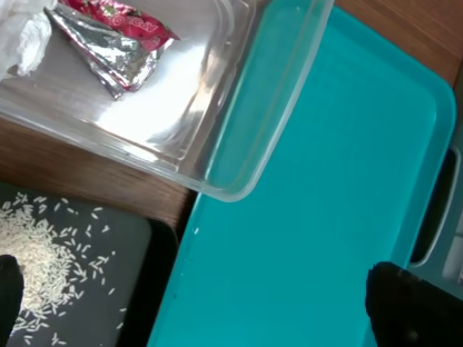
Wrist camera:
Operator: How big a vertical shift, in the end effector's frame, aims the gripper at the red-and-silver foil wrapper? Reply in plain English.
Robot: The red-and-silver foil wrapper is 0.042 m up.
